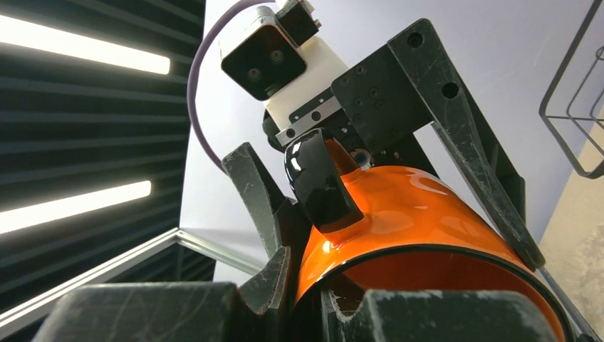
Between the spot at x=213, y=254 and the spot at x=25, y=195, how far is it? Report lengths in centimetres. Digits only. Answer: 130.7
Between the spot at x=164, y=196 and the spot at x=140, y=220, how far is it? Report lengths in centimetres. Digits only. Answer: 25.0
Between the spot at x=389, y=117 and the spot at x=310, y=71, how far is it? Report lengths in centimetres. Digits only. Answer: 5.9
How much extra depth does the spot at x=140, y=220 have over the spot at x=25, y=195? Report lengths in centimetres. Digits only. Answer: 73.5
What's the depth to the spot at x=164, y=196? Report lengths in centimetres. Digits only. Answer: 241.8
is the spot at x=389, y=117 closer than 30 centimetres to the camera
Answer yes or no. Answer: Yes
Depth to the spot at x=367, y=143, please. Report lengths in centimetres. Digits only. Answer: 18.4
